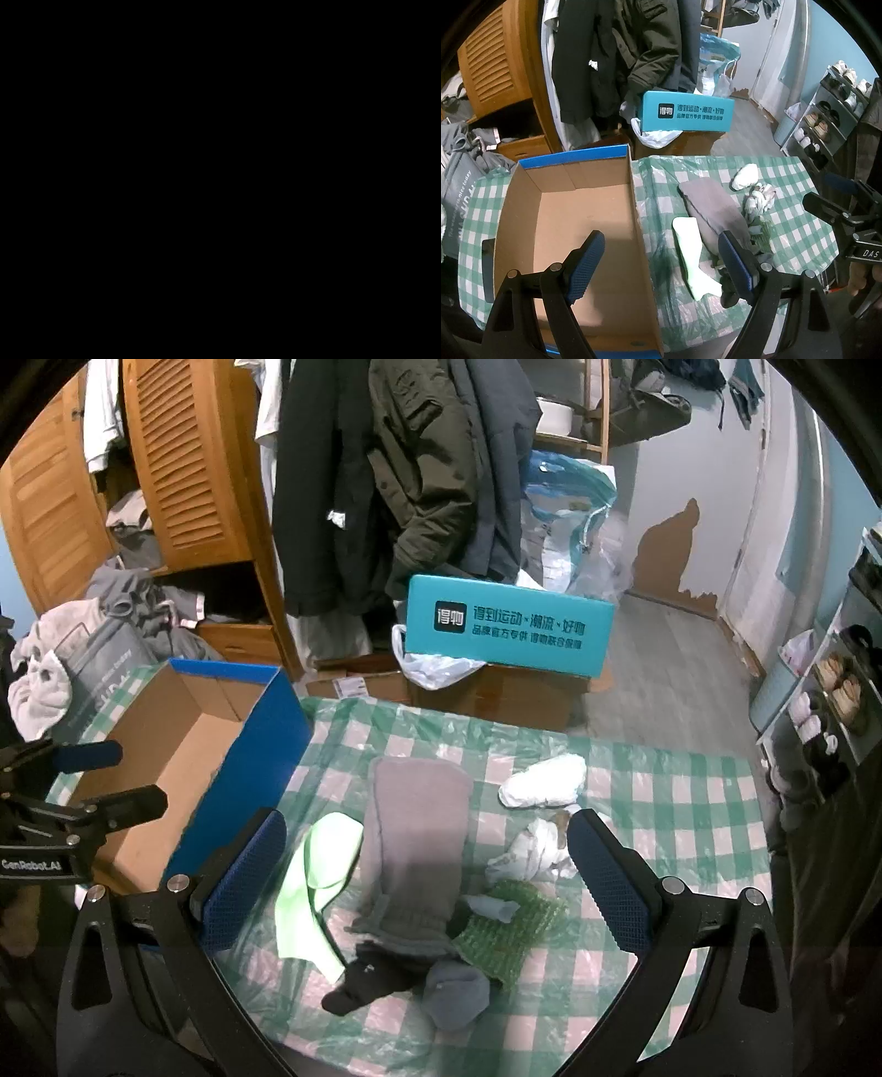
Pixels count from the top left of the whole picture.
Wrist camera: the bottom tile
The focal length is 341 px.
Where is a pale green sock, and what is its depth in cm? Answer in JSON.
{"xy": [312, 890], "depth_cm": 26.4}
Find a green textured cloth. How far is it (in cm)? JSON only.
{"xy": [508, 934], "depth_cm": 24.6}
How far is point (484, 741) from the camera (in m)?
0.39
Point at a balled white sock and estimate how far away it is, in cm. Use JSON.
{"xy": [547, 784], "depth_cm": 32.0}
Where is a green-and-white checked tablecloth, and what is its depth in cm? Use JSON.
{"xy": [690, 802], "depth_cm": 31.4}
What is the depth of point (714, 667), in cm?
102.2
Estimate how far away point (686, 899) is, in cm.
5.3
